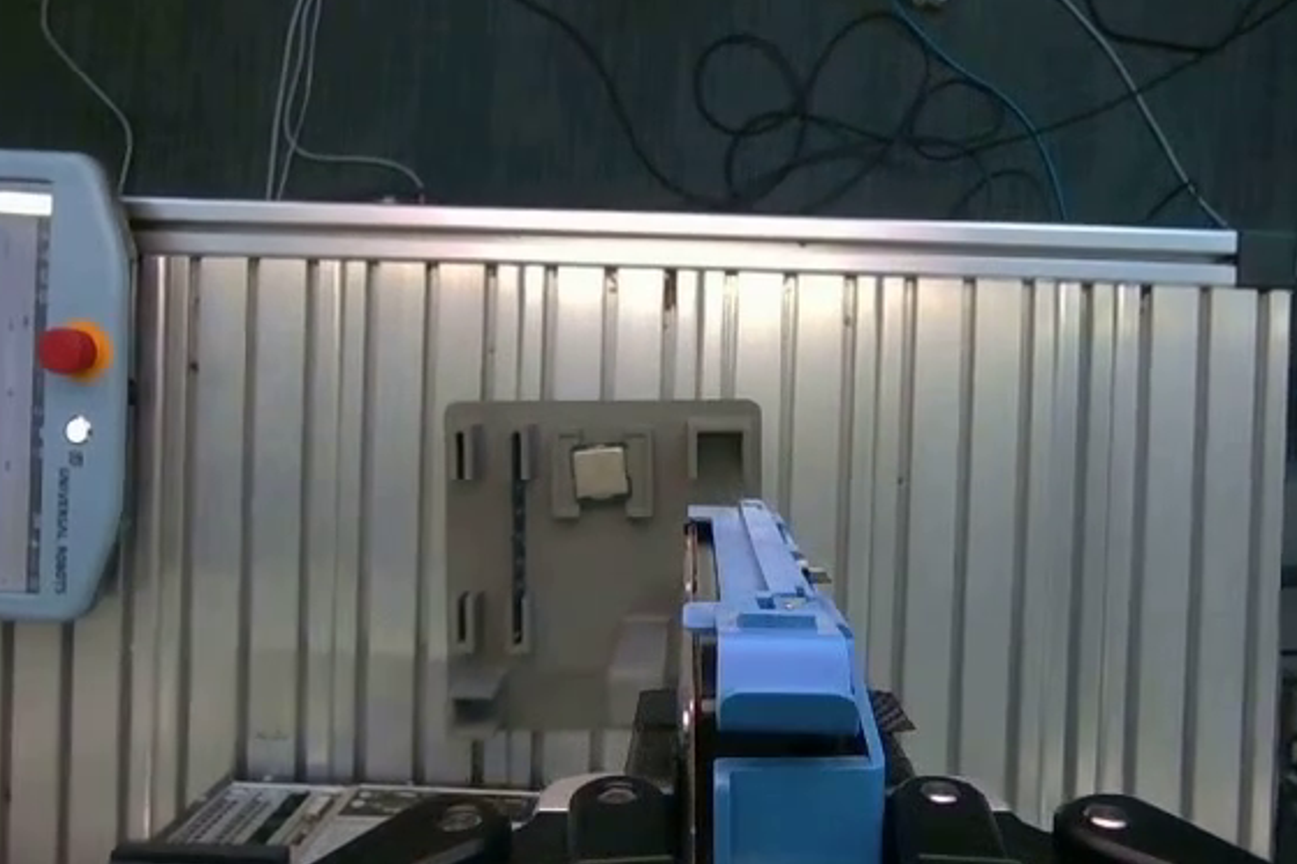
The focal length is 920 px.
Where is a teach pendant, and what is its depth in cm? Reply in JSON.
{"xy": [38, 418], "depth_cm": 57.0}
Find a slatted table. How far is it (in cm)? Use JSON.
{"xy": [1008, 482], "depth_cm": 61.3}
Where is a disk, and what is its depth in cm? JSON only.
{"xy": [749, 568], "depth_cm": 16.4}
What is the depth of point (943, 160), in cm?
145.0
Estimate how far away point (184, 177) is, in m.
1.446
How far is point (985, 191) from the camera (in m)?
1.450
